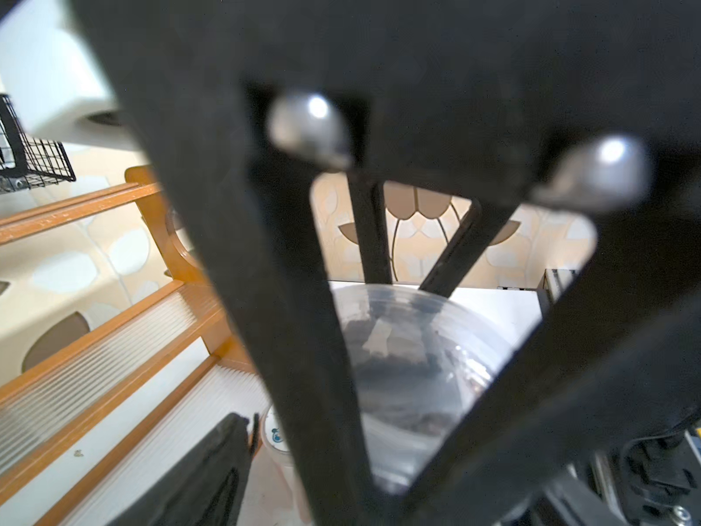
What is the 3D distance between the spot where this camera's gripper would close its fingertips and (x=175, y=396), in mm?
476

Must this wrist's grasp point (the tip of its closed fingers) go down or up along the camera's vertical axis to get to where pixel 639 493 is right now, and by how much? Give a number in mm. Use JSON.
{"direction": "down", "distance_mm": 138}

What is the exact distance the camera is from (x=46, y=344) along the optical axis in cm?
49.5

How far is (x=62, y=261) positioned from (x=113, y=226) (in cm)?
9.2

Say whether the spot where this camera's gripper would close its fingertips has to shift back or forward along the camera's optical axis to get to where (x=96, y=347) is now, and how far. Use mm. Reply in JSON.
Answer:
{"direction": "forward", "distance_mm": 247}

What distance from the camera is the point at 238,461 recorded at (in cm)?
9.2

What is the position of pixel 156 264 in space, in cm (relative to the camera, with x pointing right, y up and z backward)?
(-40.0, -0.2, -63.8)

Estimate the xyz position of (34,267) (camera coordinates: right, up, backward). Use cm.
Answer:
(-48.0, -0.6, -48.3)

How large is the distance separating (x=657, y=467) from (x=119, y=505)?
0.549 meters

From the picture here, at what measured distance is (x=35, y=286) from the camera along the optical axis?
0.483 meters

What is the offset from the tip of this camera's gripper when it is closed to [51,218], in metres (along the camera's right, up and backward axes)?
(-0.249, 0.084, -0.161)

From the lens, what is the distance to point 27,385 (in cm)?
30.2

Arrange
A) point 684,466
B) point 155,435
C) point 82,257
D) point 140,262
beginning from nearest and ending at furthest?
1. point 684,466
2. point 155,435
3. point 82,257
4. point 140,262

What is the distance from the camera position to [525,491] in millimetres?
36

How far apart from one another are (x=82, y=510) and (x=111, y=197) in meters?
0.331

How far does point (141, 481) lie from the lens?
0.364m

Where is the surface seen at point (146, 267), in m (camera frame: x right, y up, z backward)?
(-0.408, -0.009, -0.623)

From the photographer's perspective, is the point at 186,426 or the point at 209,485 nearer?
the point at 209,485

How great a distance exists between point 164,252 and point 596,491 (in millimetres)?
551

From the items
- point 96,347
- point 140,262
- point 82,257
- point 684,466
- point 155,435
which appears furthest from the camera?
point 140,262

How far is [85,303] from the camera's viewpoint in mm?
536

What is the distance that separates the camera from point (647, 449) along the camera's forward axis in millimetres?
258

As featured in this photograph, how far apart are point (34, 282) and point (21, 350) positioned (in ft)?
0.309

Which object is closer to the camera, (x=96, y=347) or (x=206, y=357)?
(x=96, y=347)

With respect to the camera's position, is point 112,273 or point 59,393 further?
point 112,273

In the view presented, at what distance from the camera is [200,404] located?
44.7 centimetres

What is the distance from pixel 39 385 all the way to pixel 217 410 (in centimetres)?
19.1
